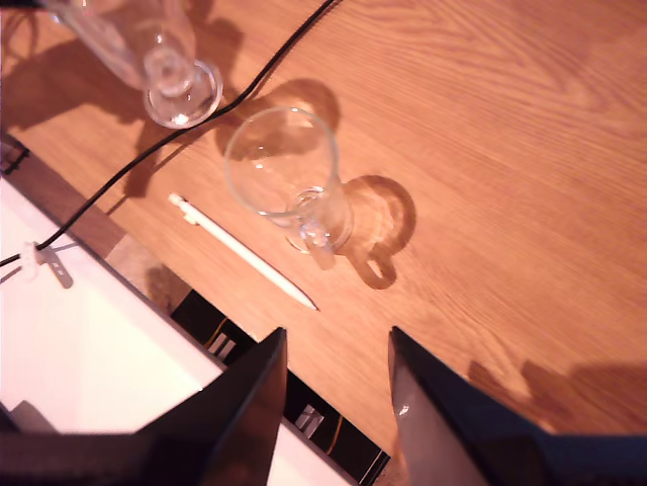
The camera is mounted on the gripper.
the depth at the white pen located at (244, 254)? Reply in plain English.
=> In camera coordinates, the white pen located at (244, 254) has a depth of 349 millimeters.
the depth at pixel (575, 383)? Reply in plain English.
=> In camera coordinates, pixel (575, 383) has a depth of 296 millimeters.
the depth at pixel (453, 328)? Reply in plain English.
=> In camera coordinates, pixel (453, 328) has a depth of 317 millimeters.
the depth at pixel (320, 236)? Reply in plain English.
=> In camera coordinates, pixel (320, 236) has a depth of 257 millimeters.
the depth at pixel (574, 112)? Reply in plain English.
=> In camera coordinates, pixel (574, 112) has a depth of 340 millimeters.
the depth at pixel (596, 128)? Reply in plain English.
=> In camera coordinates, pixel (596, 128) has a depth of 335 millimeters.
